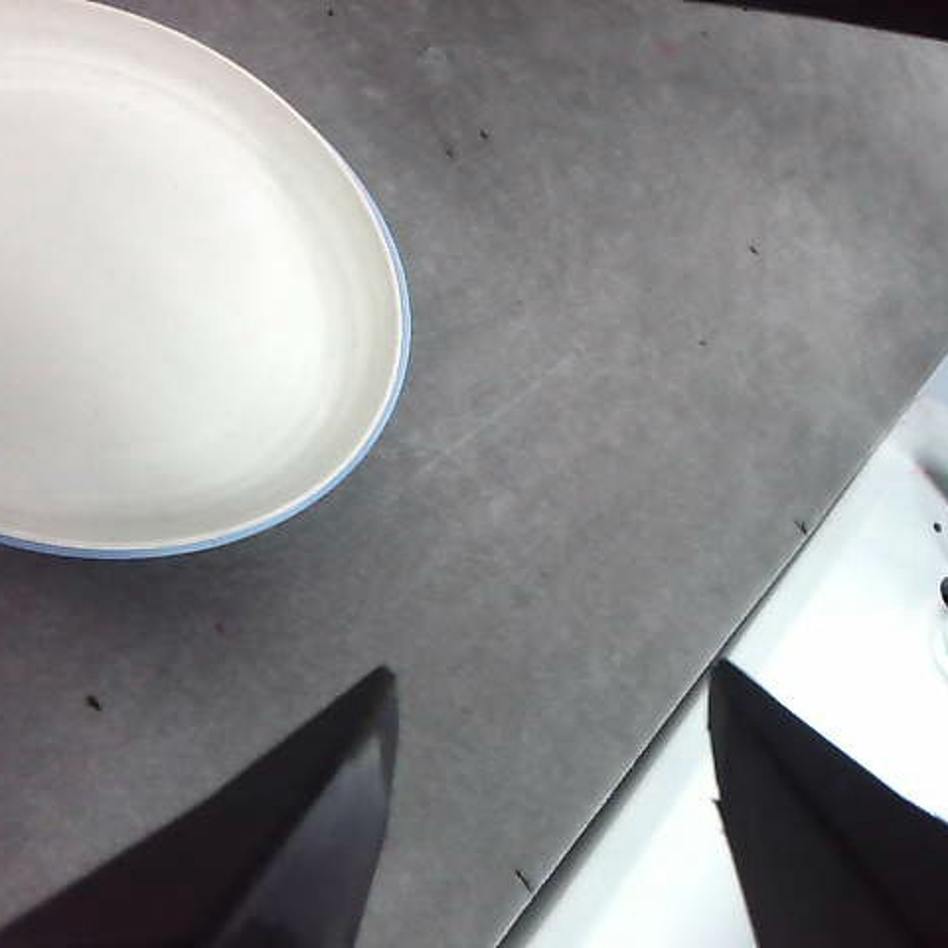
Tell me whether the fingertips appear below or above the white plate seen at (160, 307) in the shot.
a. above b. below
b
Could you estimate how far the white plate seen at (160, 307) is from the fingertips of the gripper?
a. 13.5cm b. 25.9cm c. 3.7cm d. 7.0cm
b
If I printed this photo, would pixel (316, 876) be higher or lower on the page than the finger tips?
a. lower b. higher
a
